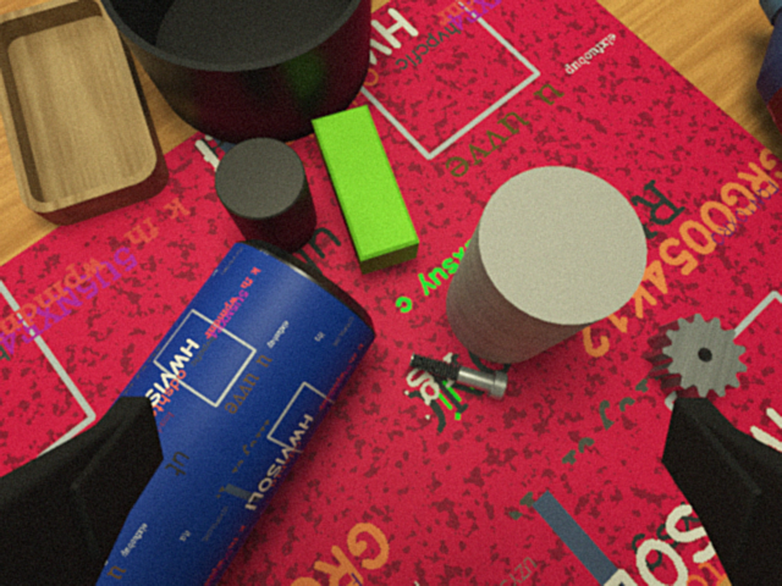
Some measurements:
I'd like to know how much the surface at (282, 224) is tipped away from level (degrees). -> 90°
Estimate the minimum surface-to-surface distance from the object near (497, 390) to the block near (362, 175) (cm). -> 4.2 centimeters
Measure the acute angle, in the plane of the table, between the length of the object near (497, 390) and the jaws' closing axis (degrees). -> 17°
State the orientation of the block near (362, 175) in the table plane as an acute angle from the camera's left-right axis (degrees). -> 71°
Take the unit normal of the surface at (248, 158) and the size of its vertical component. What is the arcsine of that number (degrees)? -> 90°
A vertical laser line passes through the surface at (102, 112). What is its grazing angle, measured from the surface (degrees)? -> 90°
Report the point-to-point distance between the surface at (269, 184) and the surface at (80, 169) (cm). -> 11.1 centimeters
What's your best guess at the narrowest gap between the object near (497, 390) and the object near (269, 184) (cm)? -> 7.1 centimeters
